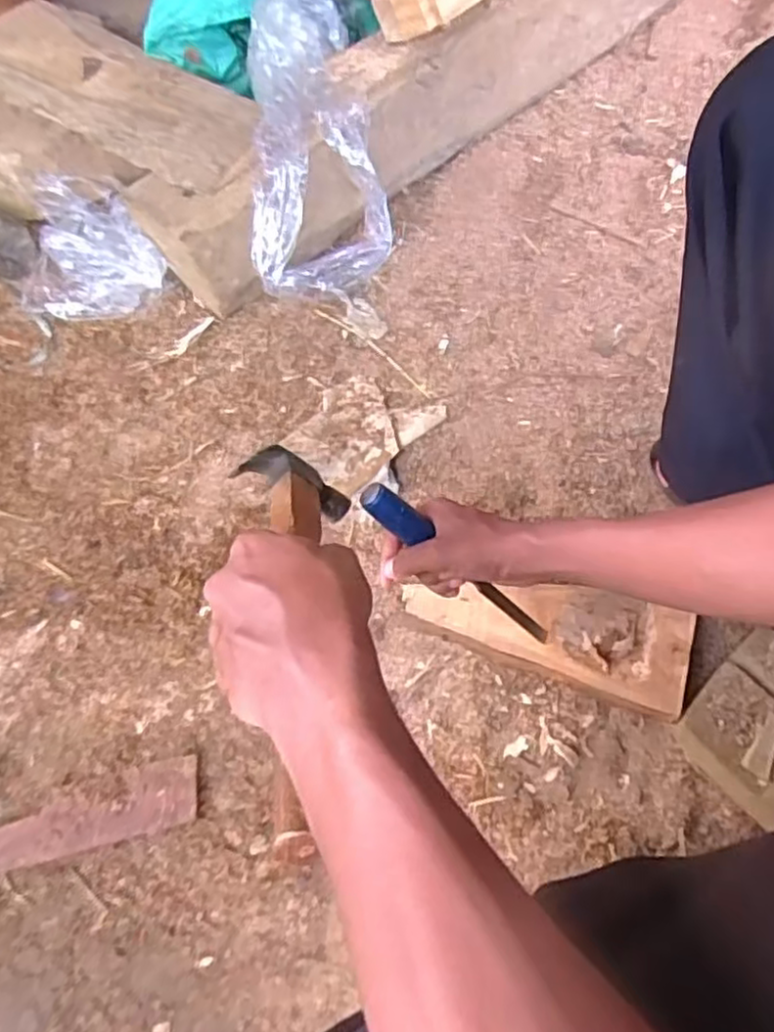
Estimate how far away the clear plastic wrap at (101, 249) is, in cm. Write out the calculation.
Opposite edges: (72, 178), (72, 323)
Actual size ≈ 18.6 cm
Size in pixels = 323 - 178 = 145 px
Focal length ≈ 690 px
Distance = focal length * actual size / size in pixels = 690 * 18.6 / 145 = 88.5 cm
